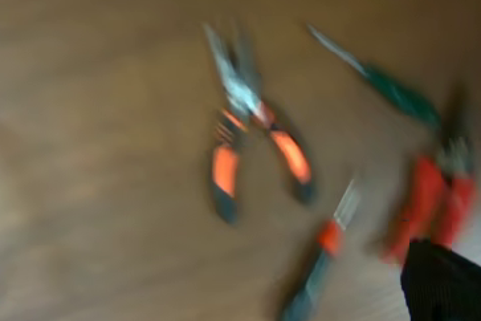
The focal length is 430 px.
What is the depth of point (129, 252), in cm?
36.0
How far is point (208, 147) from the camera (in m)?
0.37
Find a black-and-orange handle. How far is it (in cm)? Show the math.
Location: (231, 130)
Endpoints: (220, 215), (231, 114)
Span in the image = sqrt((231 - 220)^2 + (215 - 114)^2) = 102 px
True span ≈ 8.6 cm
Depth = focal length * true span / span in the image = 430 * 8.6 / 102 = 36.3 cm
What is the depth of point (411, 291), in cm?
9.2
